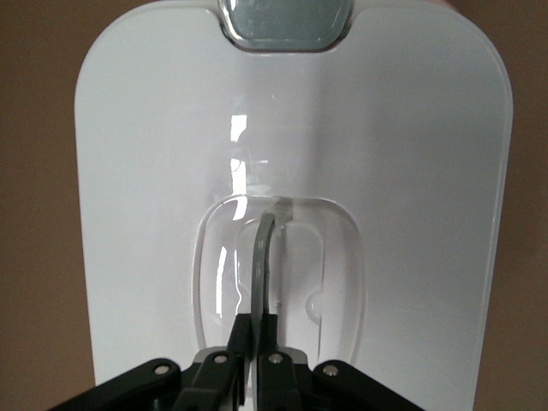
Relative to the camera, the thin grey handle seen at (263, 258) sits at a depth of 17.5 cm.
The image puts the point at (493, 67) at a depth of 18.1 cm.
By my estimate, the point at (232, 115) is 19.2 cm from the camera.
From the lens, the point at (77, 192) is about 22.9 cm away.
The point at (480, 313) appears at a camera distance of 20.6 cm.
